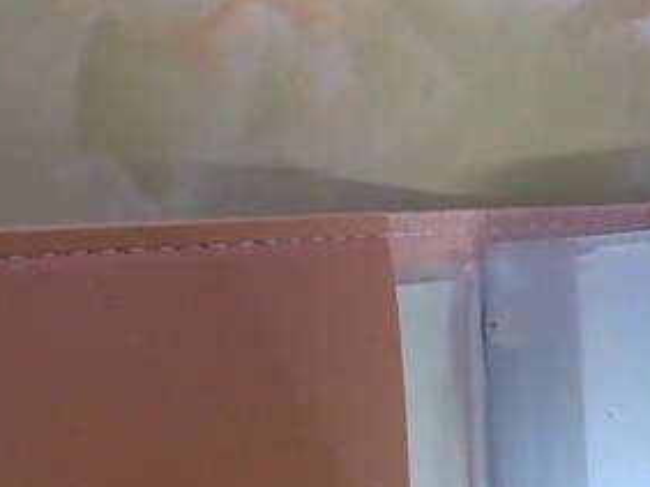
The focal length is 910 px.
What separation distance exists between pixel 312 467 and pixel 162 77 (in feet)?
0.158

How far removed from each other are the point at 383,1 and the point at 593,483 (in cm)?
6.9

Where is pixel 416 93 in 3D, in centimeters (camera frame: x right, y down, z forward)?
(1.2, -2.0, 12.0)

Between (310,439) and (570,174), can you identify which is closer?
(310,439)

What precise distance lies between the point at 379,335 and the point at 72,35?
0.160 ft

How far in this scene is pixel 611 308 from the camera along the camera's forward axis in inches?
4.63

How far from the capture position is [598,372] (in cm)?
11.8

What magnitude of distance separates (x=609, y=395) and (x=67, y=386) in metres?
0.069

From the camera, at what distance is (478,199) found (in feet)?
0.406

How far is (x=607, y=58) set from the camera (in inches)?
5.23

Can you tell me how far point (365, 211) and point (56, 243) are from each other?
0.134ft

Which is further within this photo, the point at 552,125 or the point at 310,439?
the point at 552,125

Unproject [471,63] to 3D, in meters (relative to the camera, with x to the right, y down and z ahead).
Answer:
(0.020, -0.024, 0.123)

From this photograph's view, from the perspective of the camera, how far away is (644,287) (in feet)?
0.387

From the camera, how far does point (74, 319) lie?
0.092m

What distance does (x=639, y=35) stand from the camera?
13.5cm

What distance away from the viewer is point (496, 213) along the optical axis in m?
0.123

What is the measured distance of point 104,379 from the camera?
93 millimetres

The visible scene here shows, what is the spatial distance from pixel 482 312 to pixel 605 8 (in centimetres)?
5.0

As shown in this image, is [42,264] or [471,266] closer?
[42,264]

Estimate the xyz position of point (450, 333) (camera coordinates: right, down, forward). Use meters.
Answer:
(0.017, 0.012, 0.119)
